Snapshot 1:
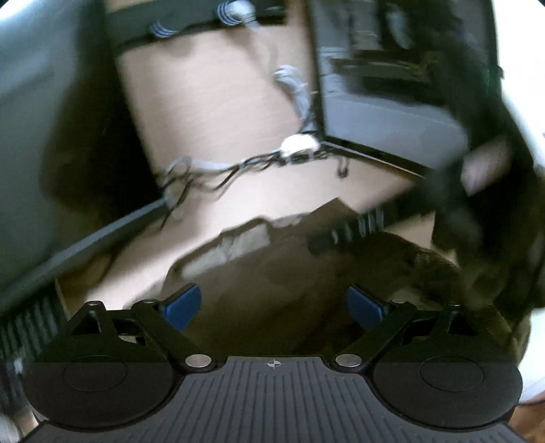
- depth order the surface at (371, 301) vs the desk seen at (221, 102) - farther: desk seen at (221, 102)
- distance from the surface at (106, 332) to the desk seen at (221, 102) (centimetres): 45.9
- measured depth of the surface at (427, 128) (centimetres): 32.2
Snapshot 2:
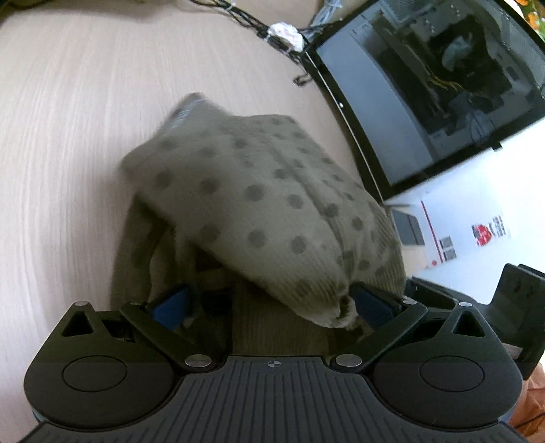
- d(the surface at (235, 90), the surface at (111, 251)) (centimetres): 23.1
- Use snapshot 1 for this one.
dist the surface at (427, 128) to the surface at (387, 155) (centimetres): 10.2
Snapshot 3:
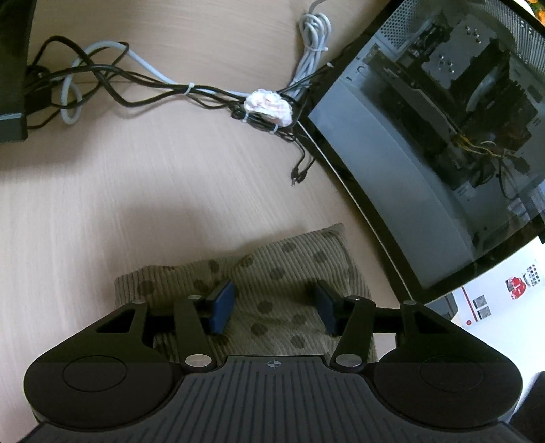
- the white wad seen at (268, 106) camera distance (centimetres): 34.8
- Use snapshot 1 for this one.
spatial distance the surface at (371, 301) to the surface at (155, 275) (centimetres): 27.8
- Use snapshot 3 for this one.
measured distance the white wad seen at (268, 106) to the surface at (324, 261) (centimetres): 27.4
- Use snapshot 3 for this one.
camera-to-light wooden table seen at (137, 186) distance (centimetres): 20.7
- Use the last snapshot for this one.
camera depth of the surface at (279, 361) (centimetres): 6.2
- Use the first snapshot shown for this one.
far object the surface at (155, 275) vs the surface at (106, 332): surface at (155, 275)
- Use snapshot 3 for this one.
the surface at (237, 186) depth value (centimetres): 27.6
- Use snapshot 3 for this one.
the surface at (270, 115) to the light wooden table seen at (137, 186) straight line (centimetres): 22.4
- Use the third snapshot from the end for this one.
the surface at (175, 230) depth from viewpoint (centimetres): 37.3
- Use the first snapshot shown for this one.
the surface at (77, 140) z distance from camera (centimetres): 16.8
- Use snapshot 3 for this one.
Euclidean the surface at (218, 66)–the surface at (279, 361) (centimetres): 37.8
